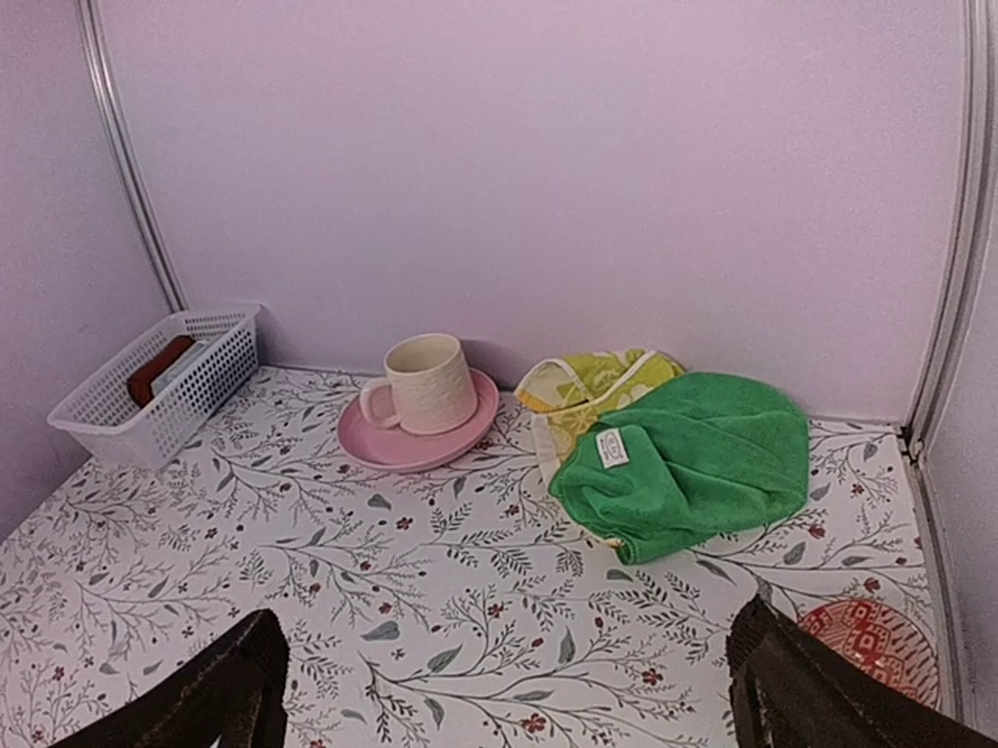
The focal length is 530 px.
Would a small pan to the right move the green towel seen at (714, 443) closer to the edge of the picture?
(A) yes
(B) no
B
Someone sees this photo reflected in a mirror. Which half, left or right, should they look at to find the green towel seen at (714, 443)?
(A) right
(B) left
B
